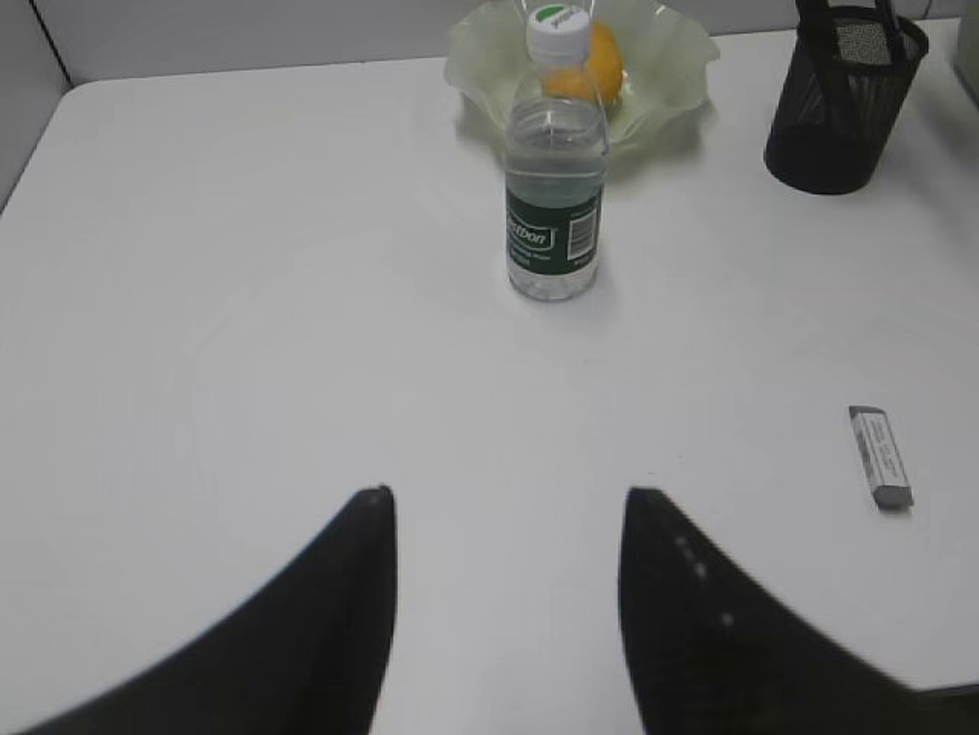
What is the projected distance from the fingertips to the bottle at (x=556, y=130) along the approach direction?
Options: 80 millimetres | 40 millimetres | 158 millimetres | 314 millimetres
314 millimetres
left or right to line up w/ the bottle at (x=556, y=130)?
Options: left | right
right
